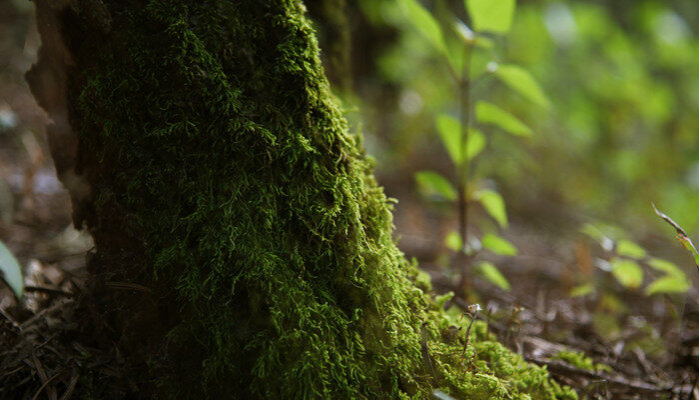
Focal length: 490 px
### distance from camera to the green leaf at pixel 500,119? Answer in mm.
381

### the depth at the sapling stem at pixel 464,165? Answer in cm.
41.5

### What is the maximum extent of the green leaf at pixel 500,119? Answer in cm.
4.8

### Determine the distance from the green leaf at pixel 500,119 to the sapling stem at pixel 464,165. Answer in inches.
2.0

